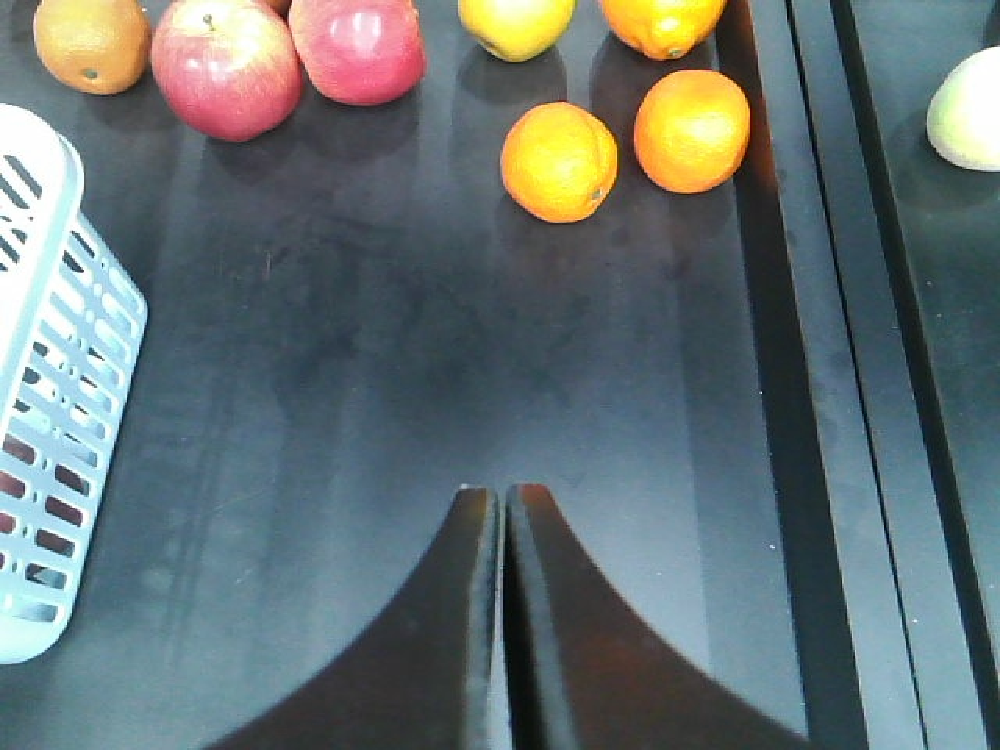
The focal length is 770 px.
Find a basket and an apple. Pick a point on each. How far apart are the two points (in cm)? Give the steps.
Basket: pixel (71, 305), depth ≈ 40.5 cm
Apple: pixel (227, 71), depth ≈ 49.5 cm
Difference in the image plane ≈ 16.2 cm
Depth difference = 49.5 − 40.5 = 9.0 cm
Distance = √(difference in the image plane² + depth difference²) = √(16.2² + 9.0²) = 18.5 cm
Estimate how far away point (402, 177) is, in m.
0.55
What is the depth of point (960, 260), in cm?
50.3
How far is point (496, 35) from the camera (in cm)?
53.9
